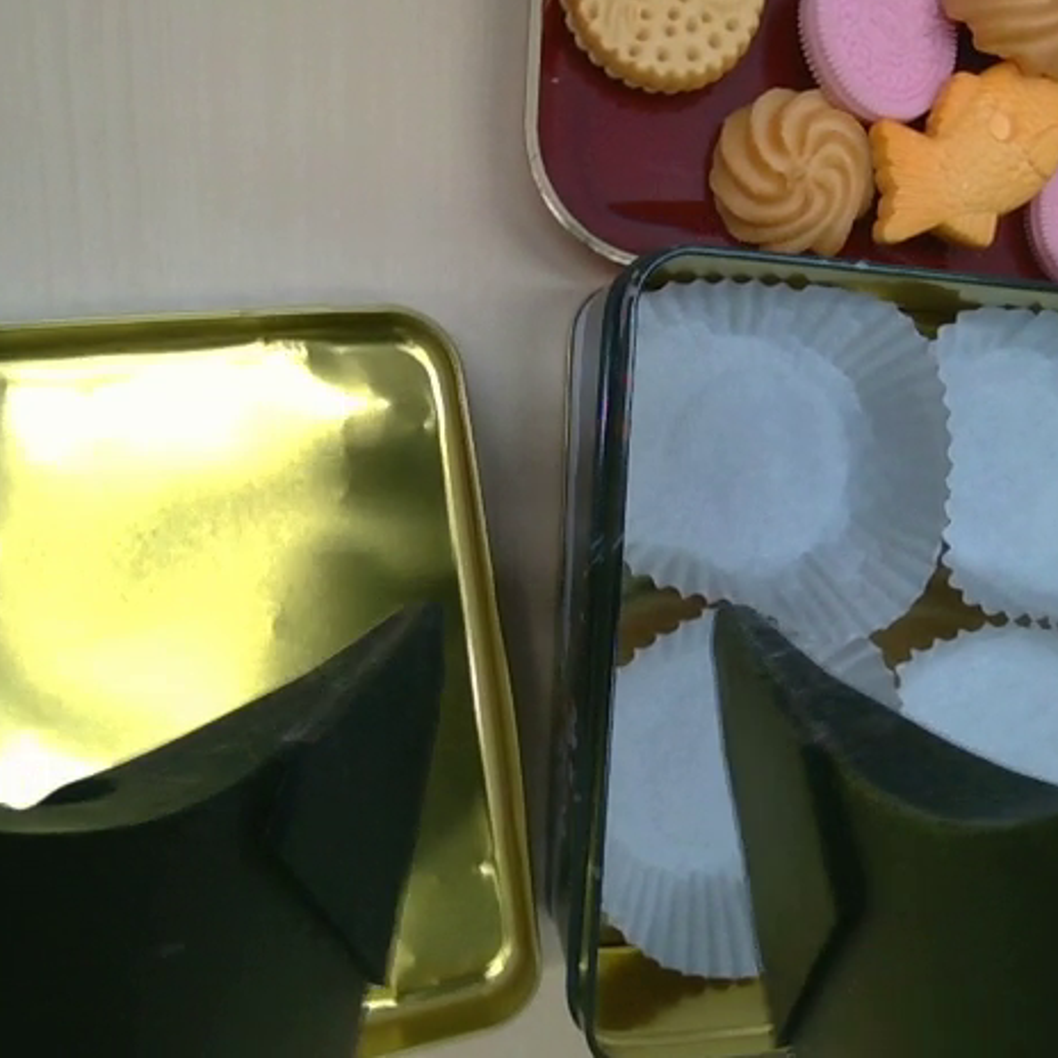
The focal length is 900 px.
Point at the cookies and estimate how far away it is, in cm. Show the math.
Pixel: (947, 101)
Edge pixels: (970, 74), (970, 245)
Span in pixels = 245 - 74 = 171 px
True span: about 4.0 cm
Distance from the camera = focal length * true span / span in pixels = 900 * 4.0 / 171 = 21.1 cm
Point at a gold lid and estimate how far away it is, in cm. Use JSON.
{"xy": [172, 580], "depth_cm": 20.3}
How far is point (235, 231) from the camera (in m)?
0.20
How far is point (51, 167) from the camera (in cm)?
19.1
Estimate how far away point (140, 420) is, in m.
0.20
